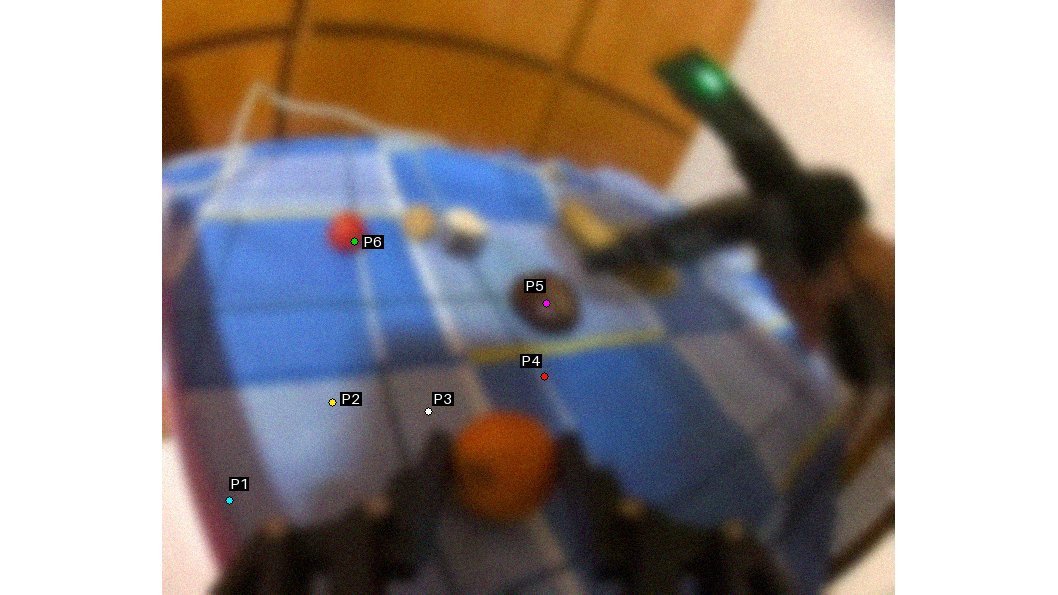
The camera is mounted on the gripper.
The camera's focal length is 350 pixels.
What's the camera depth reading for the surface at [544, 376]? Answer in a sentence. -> The surface at [544, 376] is at a depth of 18.1 cm.
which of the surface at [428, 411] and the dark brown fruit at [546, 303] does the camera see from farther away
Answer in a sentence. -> In this photo, of the surface at [428, 411] and the dark brown fruit at [546, 303], the more distant one is the dark brown fruit at [546, 303].
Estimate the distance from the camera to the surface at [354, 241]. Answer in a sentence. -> Measured from the camera, the surface at [354, 241] is 20.3 cm away.
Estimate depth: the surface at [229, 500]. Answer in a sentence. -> The camera sees the surface at [229, 500] at a depth of 7.1 cm.
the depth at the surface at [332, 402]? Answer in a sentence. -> The photo places the surface at [332, 402] at a depth of 12.3 cm.
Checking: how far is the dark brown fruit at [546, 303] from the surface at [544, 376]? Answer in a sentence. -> From the dark brown fruit at [546, 303] to the surface at [544, 376] it is 4.4 cm.
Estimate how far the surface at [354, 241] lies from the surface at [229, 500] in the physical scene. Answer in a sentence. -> Between the surface at [229, 500] and the surface at [354, 241], the distance is 17.0 cm.
